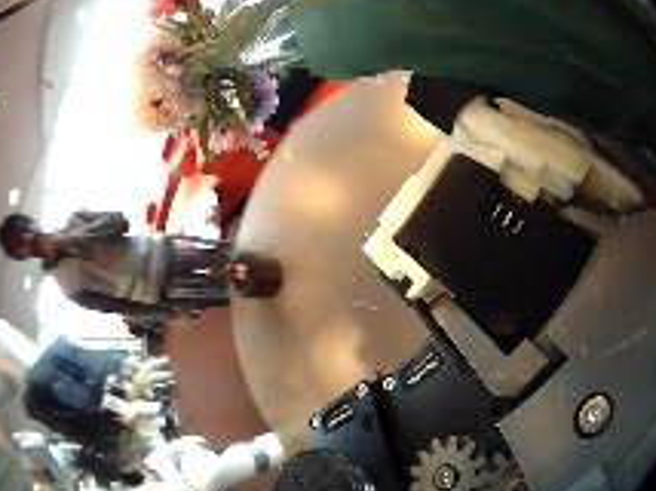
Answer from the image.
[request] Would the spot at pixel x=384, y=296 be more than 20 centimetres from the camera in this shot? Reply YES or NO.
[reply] YES.
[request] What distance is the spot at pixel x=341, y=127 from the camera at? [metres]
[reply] 0.482 metres.
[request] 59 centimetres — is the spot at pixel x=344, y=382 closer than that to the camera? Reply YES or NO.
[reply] YES.
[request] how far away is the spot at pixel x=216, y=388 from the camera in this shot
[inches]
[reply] 92.3 inches.
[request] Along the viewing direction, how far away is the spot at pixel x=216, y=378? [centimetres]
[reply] 235.3 centimetres.
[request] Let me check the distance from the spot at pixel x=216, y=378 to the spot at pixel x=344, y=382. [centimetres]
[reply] 272.4 centimetres.
